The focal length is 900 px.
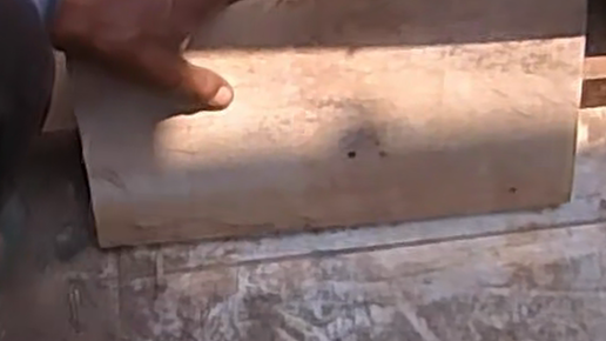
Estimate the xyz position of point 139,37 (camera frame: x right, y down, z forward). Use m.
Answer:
(-0.099, -0.081, 0.533)

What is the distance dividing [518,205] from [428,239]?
0.228 ft

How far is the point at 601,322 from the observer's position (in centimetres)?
65.7

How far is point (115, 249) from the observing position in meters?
0.656

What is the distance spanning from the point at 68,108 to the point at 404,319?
281mm

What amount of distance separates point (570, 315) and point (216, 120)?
28.7cm

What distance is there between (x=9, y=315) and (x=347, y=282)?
244mm

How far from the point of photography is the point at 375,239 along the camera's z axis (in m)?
0.671

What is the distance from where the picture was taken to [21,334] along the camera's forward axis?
63.5cm

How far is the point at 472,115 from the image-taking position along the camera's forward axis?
62.5 cm

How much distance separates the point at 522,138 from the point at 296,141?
15.7cm

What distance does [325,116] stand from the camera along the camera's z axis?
0.617 meters

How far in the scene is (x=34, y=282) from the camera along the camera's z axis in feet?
2.101

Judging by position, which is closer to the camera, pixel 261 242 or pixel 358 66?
pixel 358 66

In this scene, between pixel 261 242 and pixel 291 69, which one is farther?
pixel 261 242

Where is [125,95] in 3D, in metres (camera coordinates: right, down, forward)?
(-0.122, -0.051, 0.606)

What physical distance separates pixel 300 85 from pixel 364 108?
0.158 ft

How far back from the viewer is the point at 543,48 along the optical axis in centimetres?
61.4

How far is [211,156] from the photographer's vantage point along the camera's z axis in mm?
618

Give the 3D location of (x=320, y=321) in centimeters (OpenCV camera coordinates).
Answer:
(1.1, 10.8, 64.7)
